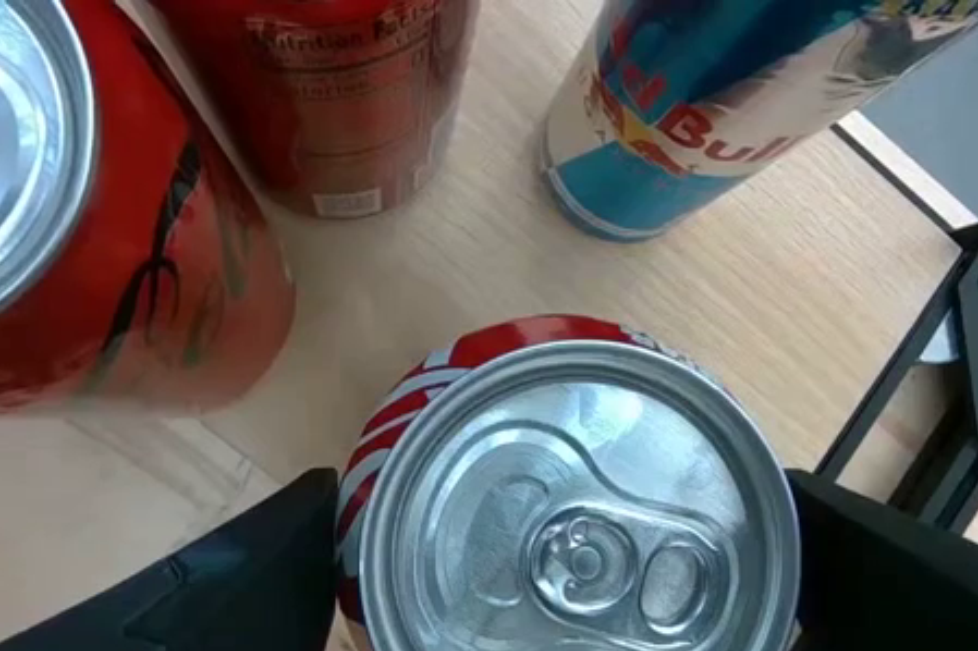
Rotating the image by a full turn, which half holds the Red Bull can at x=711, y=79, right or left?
right

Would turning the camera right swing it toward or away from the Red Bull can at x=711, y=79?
toward

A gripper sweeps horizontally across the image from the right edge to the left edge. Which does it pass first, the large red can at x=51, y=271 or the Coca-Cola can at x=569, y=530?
the Coca-Cola can

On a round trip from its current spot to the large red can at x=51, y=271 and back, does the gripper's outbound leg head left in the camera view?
yes

